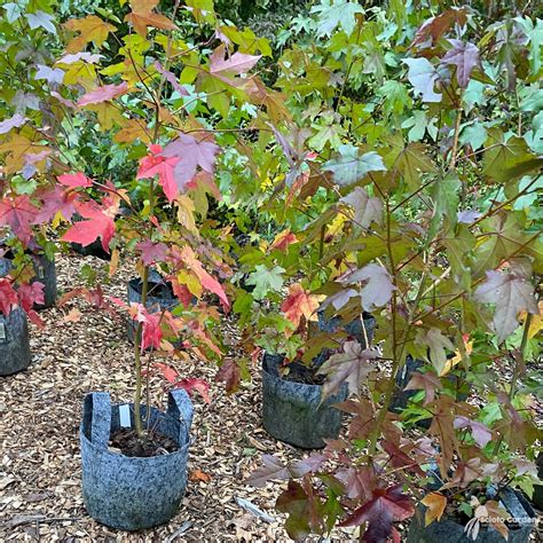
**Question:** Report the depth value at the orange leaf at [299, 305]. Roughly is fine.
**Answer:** Around 9ft.

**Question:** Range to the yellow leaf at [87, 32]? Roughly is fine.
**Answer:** Roughly 6ft.

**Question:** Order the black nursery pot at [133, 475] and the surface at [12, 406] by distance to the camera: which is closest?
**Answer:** It looks like the black nursery pot at [133, 475] is nearer.

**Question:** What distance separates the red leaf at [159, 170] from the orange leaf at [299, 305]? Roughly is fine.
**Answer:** Roughly 3ft in a straight line.

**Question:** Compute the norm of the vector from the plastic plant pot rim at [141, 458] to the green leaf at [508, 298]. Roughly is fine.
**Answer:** Around 4ft, point to point.

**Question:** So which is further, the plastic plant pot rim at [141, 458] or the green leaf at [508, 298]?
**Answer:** It's the plastic plant pot rim.

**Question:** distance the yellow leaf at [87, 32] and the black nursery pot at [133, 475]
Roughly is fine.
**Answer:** It comes to 4ft.

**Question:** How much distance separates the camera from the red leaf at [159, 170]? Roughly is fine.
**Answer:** It's 6ft away.

